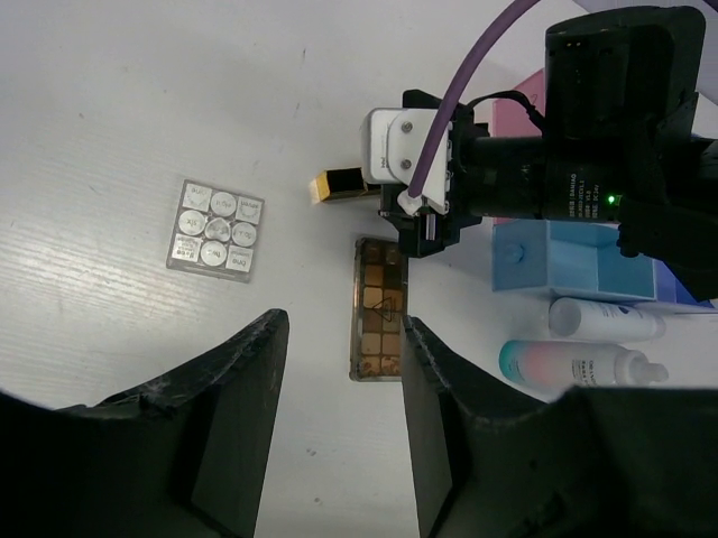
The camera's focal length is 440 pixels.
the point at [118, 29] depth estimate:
341 millimetres
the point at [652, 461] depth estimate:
30 millimetres
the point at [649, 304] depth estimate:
501 millimetres
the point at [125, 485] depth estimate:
55 millimetres
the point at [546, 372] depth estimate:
410 millimetres
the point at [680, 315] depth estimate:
609 millimetres
